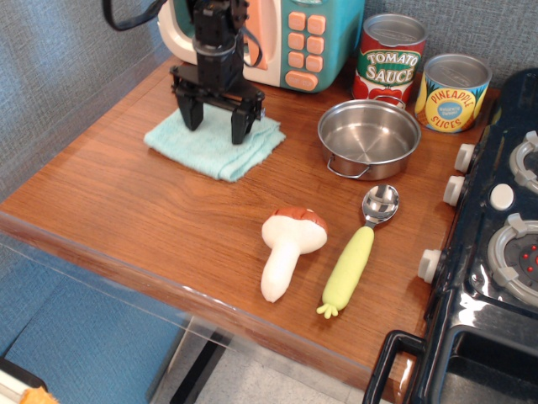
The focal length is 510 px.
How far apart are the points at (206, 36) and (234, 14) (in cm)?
3.4
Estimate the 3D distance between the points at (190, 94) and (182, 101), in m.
0.01
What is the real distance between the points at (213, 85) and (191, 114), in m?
0.05
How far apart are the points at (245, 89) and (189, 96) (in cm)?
6.2
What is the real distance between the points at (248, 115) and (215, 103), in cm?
3.8
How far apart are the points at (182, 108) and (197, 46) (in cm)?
8.2
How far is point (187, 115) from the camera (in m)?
0.54
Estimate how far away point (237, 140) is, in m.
0.53
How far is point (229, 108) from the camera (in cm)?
51.7
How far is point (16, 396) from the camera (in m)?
0.26
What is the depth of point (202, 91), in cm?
52.5
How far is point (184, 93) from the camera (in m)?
0.52
